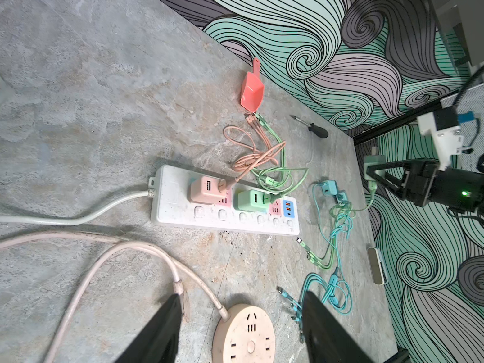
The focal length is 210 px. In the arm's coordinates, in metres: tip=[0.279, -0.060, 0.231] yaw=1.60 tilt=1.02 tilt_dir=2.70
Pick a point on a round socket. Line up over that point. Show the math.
Round socket: pixel (244, 335)
Going straight down, the gripper lands at: (132, 287)
Gap right in the picture ≈ 0.158 m
Gap up in the picture ≈ -0.064 m
Picture right, in the arm's axes = (cos(yaw), sin(yaw)) = (cos(1.60), sin(1.60)) = (-0.029, 1.000)
Picture up, in the arm's axes = (-sin(yaw), cos(yaw)) = (-1.000, -0.029)
Move = gap right × picture right + gap up × picture up = 0.158 × (-0.029, 1.000) + (-0.064) × (-1.000, -0.029) = (0.059, 0.160) m
Goal = tip + move = (0.279, -0.060) + (0.059, 0.160) = (0.338, 0.100) m
Distance to move = √(0.059² + 0.160²) = 0.171 m
Lined up before the move (within 0.02 m)? 0.171 ≥ 0.02, so no
